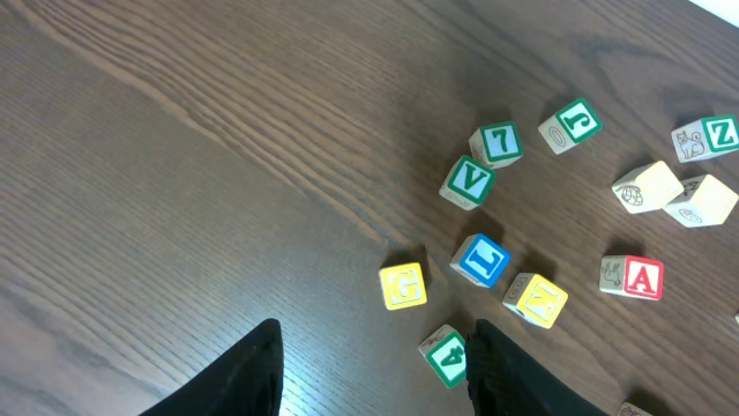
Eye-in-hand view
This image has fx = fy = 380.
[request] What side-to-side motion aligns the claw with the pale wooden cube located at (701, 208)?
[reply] My estimate is 25.9 cm right.
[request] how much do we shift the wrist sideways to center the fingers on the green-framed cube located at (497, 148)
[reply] Roughly 9.8 cm right for the green-framed cube located at (497, 148).
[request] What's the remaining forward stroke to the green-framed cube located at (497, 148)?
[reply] Roughly 21.4 cm.
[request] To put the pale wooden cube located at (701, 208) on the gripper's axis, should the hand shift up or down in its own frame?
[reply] In the end effector's frame, the vertical direction toward the pale wooden cube located at (701, 208) is down.
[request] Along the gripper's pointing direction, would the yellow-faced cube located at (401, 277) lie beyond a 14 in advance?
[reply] no
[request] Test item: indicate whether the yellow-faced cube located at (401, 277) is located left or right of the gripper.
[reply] Pretty sure it's right.
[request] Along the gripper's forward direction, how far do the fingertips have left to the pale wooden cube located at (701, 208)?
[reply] About 19.2 cm.
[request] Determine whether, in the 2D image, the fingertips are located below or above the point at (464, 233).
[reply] In the 2D image, the fingertips are below the point at (464, 233).
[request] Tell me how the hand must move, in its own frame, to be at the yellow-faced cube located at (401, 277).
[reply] In the tool frame, the offset from the fingertips to the yellow-faced cube located at (401, 277) is 2.1 cm right, 9.5 cm down and 15.5 cm forward.
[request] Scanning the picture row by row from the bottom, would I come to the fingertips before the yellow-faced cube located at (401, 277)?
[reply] Yes.
